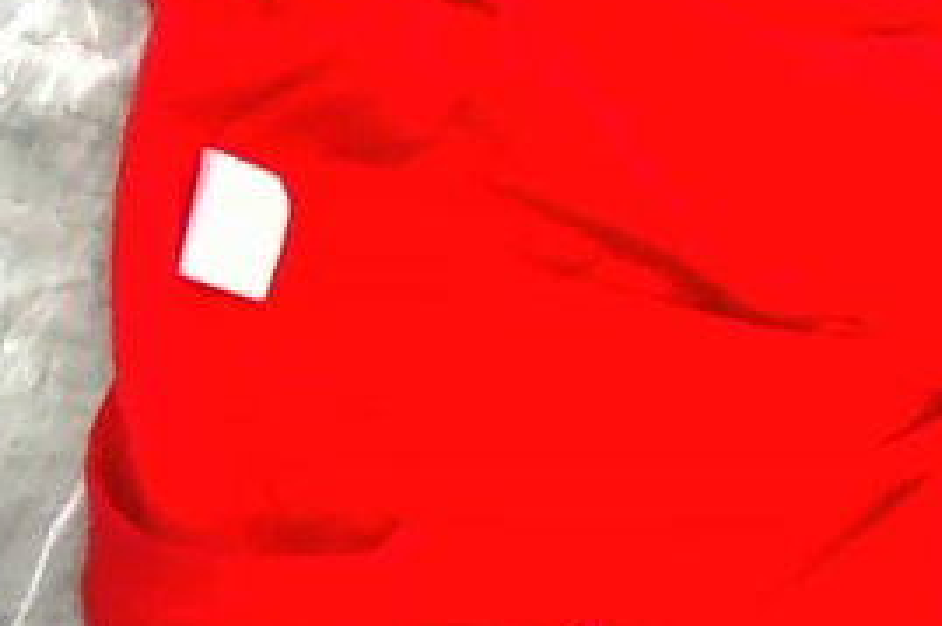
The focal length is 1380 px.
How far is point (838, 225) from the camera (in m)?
0.384
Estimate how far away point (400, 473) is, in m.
0.316
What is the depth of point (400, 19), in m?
0.287
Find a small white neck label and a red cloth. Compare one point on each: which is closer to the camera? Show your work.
Small white neck label: pixel (239, 208), depth ≈ 28.4 cm
Red cloth: pixel (786, 299), depth ≈ 37.1 cm
Depths: 28.4 < 37.1
Answer: small white neck label
